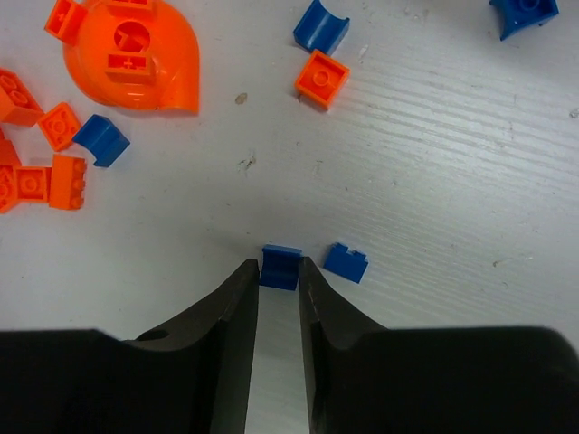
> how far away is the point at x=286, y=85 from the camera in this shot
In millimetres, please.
146mm.
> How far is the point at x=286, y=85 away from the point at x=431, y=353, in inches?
5.2in.
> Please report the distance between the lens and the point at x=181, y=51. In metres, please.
0.141m.
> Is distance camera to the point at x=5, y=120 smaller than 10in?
Yes.
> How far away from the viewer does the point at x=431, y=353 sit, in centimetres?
3.3cm.
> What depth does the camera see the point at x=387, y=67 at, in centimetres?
14.1cm.
